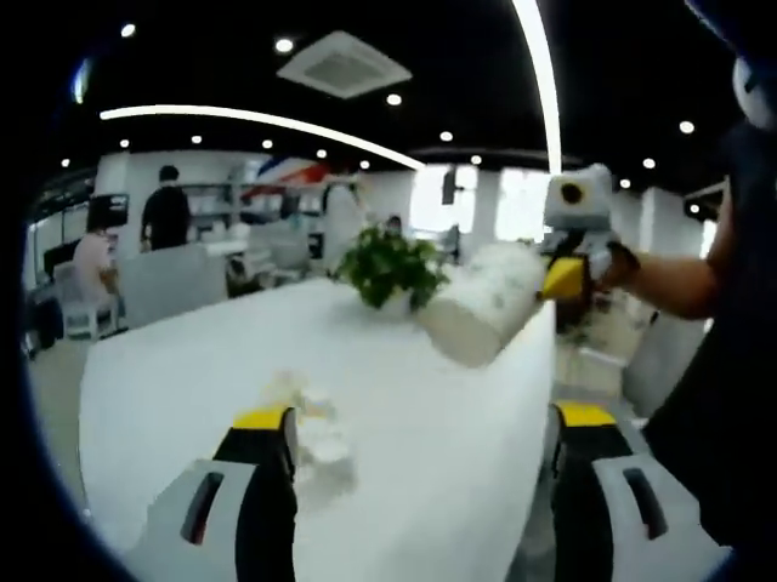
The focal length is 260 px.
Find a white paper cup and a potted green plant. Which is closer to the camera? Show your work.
White paper cup: at (483, 318), depth: about 13.3 cm
Potted green plant: at (389, 267), depth: about 77.3 cm
Comparison: 13.3 < 77.3
Closer to the camera: white paper cup
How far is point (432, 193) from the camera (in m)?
5.681
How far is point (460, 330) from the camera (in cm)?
14.4
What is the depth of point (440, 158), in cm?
529.4
